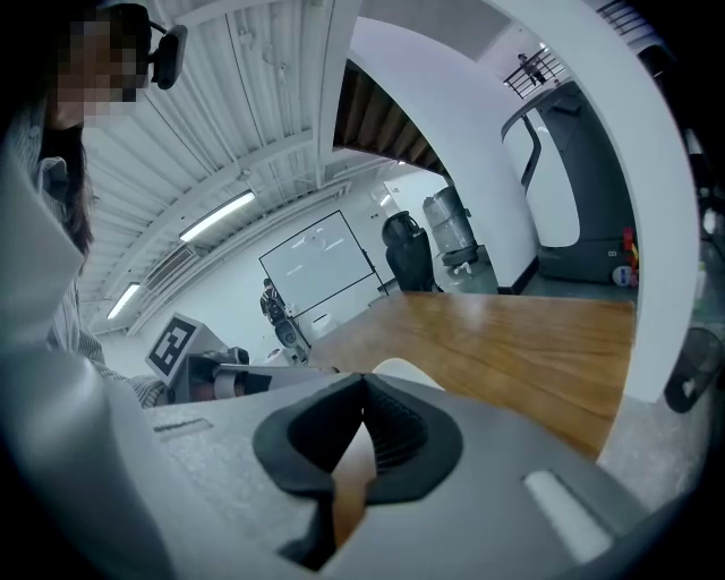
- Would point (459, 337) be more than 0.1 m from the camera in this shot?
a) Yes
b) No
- a
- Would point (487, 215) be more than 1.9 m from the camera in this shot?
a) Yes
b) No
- b
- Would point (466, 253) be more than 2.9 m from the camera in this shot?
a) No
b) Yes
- a
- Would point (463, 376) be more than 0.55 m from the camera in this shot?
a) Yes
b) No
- b
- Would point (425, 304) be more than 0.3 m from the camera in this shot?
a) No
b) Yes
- b
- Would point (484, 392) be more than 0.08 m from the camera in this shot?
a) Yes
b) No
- a
